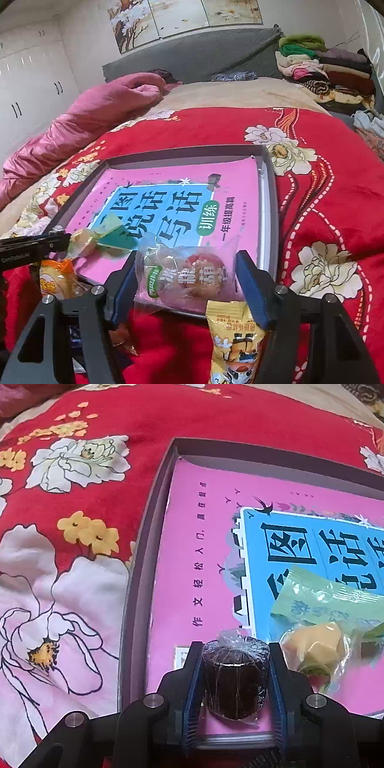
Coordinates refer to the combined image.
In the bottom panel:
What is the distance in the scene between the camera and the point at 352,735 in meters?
0.053

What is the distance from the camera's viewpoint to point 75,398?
344 mm

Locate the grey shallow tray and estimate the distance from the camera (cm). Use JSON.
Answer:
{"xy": [140, 571], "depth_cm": 13.9}

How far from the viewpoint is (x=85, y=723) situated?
0.069 metres

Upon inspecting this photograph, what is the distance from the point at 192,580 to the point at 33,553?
0.110 m

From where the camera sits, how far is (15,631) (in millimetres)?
140

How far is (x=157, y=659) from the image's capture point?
133 mm

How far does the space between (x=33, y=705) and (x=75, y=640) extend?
48 mm

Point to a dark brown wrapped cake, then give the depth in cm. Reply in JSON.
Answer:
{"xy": [236, 683], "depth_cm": 9.5}

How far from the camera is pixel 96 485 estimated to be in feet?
0.607

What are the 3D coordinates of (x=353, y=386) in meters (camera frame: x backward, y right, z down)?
(-0.989, 0.823, -1.068)

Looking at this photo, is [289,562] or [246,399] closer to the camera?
[289,562]

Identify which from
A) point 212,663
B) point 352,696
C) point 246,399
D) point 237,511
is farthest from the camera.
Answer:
point 246,399

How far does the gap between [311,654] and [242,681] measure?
0.039 m

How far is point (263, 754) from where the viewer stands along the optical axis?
0.295ft

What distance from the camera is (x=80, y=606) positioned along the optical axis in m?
0.147

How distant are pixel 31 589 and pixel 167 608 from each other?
0.339ft

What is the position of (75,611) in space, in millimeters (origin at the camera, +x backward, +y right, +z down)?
(-148, -70, 20)
